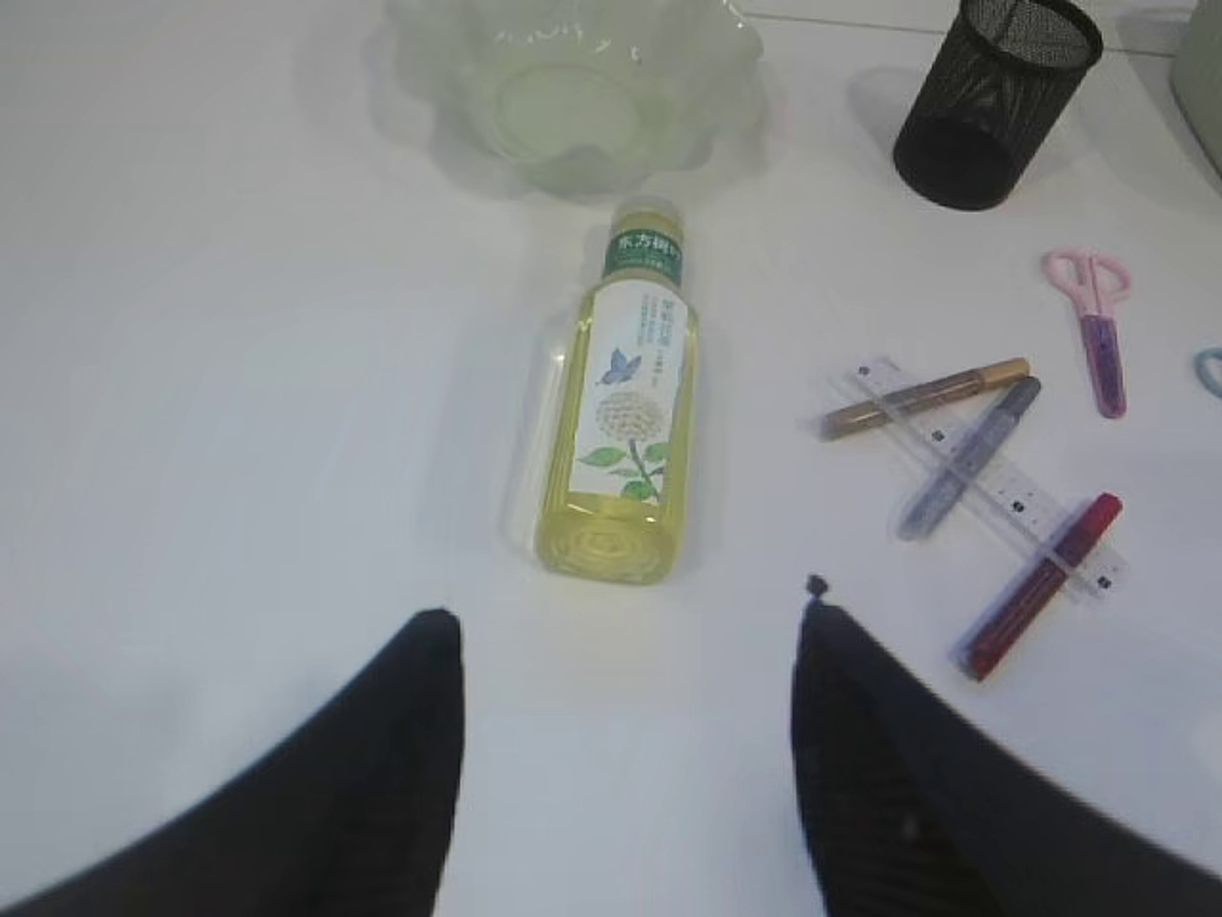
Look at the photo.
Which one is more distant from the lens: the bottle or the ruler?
the ruler

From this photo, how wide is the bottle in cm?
around 5.7 centimeters

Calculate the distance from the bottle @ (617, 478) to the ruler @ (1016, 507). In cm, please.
around 21.2 centimeters

